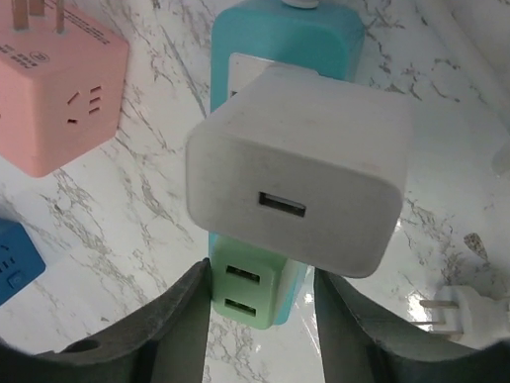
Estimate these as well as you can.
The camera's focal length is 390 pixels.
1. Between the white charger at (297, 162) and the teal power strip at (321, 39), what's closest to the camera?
The white charger
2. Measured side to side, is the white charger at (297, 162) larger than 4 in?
No
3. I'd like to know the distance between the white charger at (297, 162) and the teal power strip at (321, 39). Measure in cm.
5.2 cm
